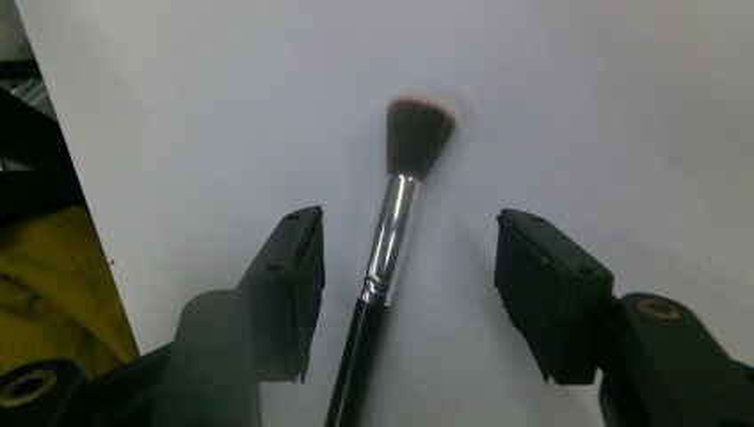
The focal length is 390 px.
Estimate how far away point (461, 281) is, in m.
0.144
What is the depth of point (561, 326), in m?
0.072
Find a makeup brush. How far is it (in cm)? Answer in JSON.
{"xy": [420, 118], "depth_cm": 14.0}
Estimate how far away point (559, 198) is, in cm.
14.0
